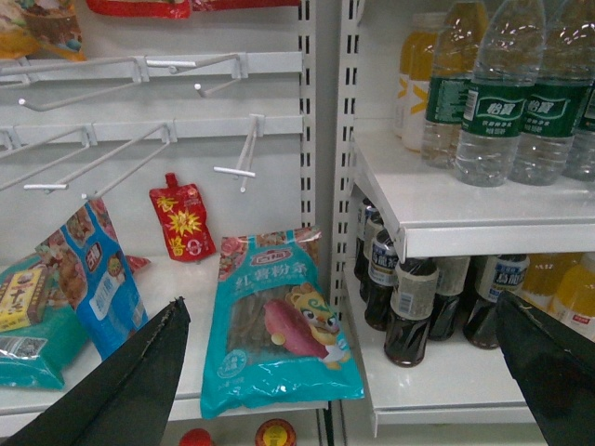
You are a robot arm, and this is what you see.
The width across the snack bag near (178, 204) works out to 4 in.
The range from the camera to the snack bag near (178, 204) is 28 in.
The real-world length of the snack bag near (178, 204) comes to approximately 7 in.
